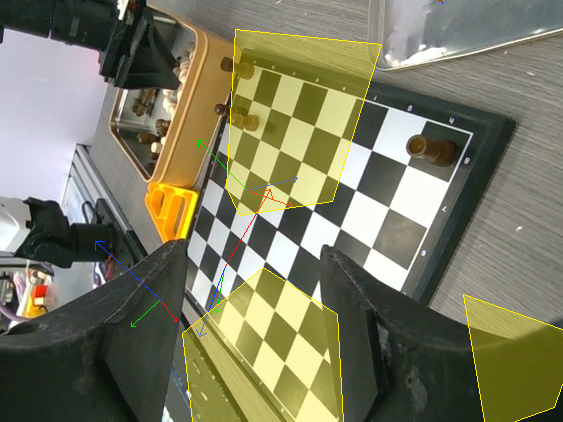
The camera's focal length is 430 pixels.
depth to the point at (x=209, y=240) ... 460 mm.
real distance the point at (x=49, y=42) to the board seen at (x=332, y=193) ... 684 mm.
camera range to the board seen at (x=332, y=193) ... 339 mm.
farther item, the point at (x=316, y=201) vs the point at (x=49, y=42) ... The point at (x=49, y=42).
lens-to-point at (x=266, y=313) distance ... 384 mm.
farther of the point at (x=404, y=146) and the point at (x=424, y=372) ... The point at (x=404, y=146).
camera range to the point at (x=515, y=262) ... 255 mm.
